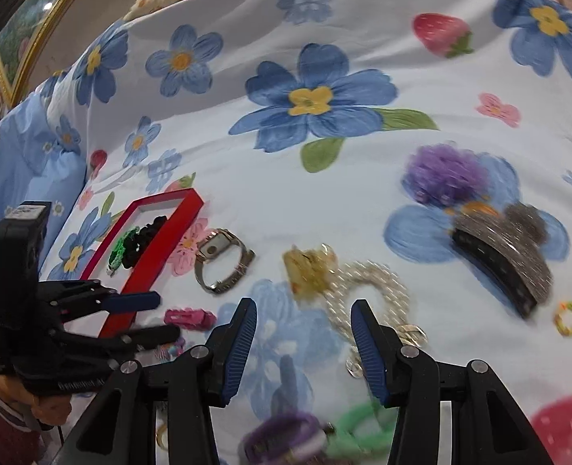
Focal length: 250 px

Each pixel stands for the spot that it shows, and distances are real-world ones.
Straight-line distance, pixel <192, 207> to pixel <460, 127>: 367 mm.
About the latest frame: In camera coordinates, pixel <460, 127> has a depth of 244 mm.
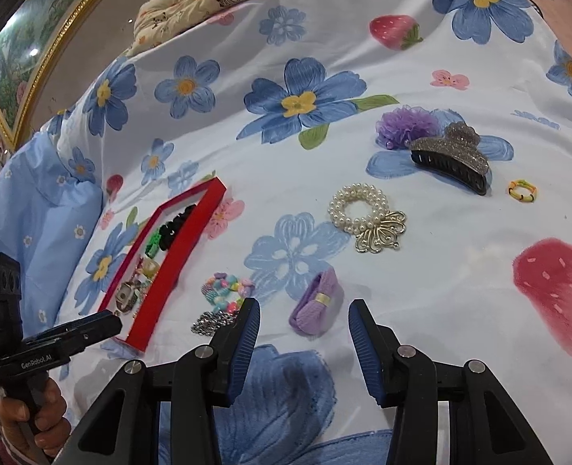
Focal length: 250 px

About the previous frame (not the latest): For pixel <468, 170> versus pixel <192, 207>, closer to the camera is pixel <468, 170>.
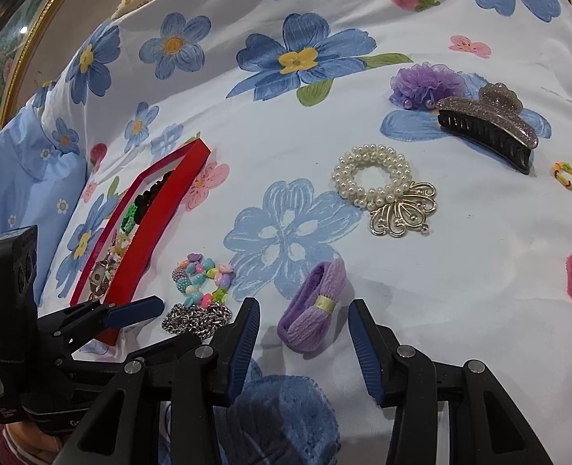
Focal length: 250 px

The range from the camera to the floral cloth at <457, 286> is 106 mm.
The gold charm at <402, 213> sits 146 mm from the camera.
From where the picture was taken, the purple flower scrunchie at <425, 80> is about 187 mm away.
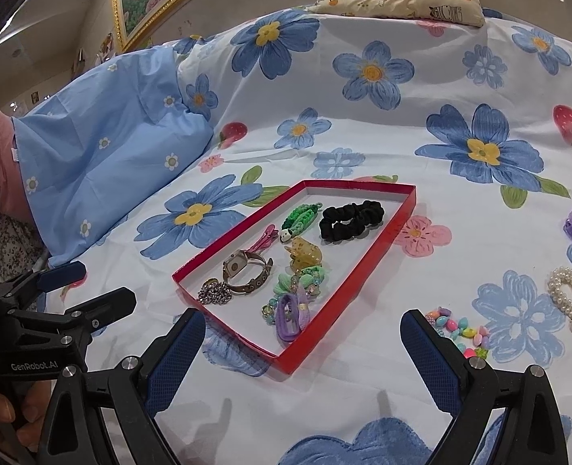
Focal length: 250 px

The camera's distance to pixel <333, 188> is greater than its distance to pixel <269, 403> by 266 mm.
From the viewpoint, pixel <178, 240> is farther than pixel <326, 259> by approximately 139 mm.
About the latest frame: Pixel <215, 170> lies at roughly 626 mm from the camera.
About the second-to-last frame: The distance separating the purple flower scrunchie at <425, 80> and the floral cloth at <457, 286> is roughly 207 mm.
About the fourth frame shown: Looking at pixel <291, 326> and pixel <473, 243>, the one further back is pixel <473, 243>.
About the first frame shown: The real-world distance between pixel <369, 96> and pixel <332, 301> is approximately 326 mm.
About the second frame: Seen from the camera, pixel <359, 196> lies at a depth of 242 mm.
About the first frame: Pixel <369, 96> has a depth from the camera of 335 mm.
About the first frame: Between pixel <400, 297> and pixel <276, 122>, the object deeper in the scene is pixel <276, 122>.
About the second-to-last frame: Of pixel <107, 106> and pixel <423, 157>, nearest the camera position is pixel <423, 157>.
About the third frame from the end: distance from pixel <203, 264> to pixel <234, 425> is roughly 201 mm
